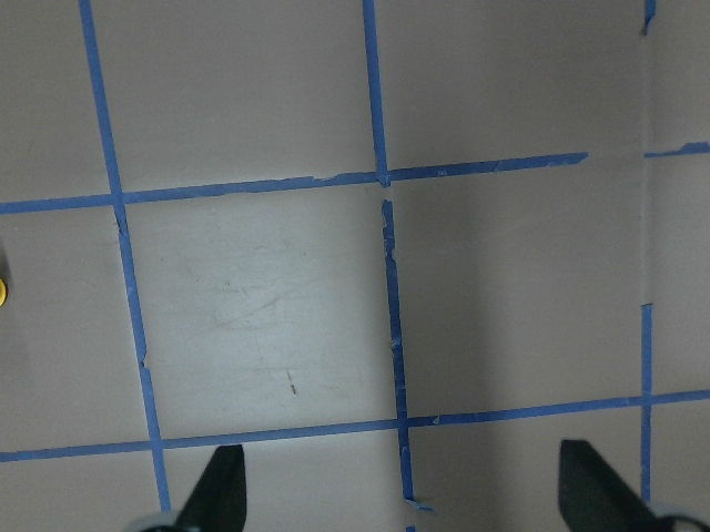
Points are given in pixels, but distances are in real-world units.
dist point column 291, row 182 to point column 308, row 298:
108 millimetres
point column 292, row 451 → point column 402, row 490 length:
117 millimetres
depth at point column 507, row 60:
450 millimetres
